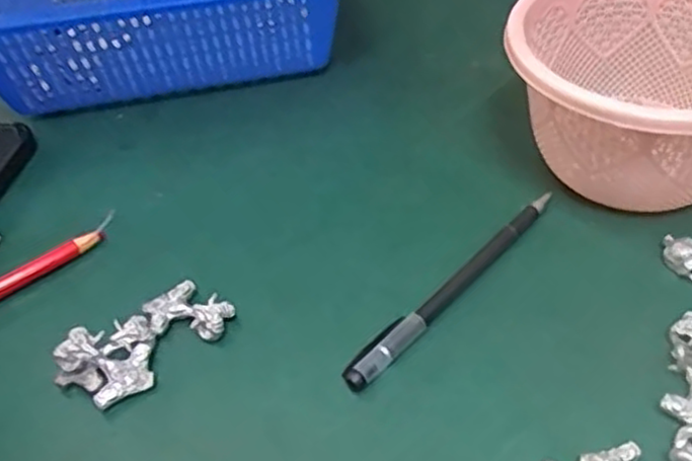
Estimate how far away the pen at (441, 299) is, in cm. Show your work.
Edge pixels: (346, 385), (549, 191)
Real size across the line of sight ≈ 13.7 cm
Size in the image = √((549 - 346)² + (385 - 191)²) = 281 px
Focal length ≈ 720 px
Depth = focal length · real size / size in the image = 720 · 13.7 / 281 = 35.1 cm
